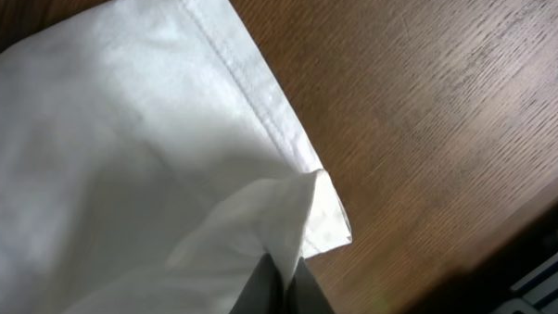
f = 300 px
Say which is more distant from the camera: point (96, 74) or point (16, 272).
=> point (16, 272)
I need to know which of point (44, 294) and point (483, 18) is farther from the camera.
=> point (44, 294)
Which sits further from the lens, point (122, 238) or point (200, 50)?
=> point (122, 238)
